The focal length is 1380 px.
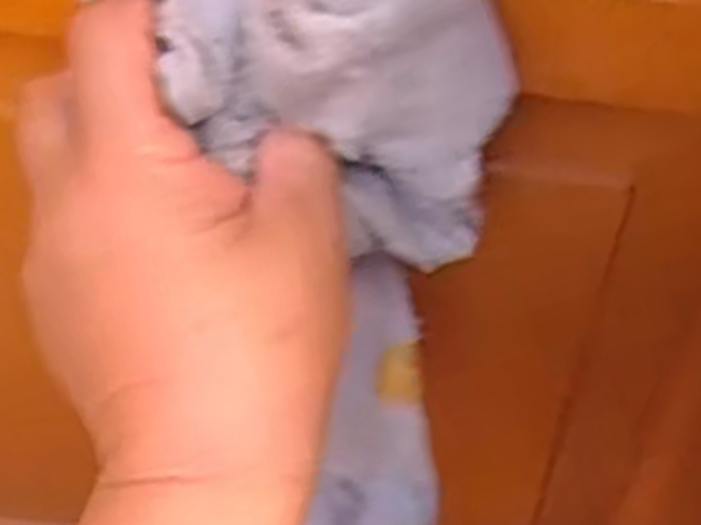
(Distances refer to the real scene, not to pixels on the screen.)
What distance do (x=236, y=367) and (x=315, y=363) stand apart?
0.074ft

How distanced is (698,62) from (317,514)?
186 millimetres

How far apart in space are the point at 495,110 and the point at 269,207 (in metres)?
0.066

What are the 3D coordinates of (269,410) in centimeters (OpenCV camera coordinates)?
(-2.0, 3.6, 33.8)

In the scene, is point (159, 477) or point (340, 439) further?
point (340, 439)

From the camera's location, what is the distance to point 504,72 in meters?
0.367

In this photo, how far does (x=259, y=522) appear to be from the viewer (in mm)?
339

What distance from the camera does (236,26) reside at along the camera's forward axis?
350 mm

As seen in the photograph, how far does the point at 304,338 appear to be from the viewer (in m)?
0.345

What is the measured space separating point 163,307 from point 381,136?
2.91 inches

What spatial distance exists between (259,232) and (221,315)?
2.4 cm

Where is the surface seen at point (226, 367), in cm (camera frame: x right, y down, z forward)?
(-3.0, 2.6, 33.6)

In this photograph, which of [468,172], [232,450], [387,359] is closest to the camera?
[232,450]

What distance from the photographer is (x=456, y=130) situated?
361 millimetres

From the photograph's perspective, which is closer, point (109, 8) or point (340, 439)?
point (109, 8)

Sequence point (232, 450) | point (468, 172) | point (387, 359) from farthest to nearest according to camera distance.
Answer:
point (387, 359) > point (468, 172) > point (232, 450)

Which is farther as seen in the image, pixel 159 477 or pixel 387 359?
pixel 387 359

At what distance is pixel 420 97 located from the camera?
35.5 centimetres

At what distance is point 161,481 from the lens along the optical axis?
338 millimetres

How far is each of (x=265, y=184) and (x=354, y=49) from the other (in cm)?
5.1

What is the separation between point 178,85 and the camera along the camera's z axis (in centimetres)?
35.0

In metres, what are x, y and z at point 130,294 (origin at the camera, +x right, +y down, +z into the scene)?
(-0.054, 0.008, 0.342)

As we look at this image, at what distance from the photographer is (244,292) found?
1.118ft
